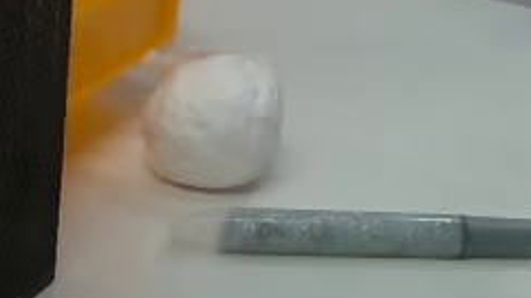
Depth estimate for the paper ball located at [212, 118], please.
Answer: Looks like 450 mm.
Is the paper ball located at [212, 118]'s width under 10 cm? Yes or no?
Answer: Yes.
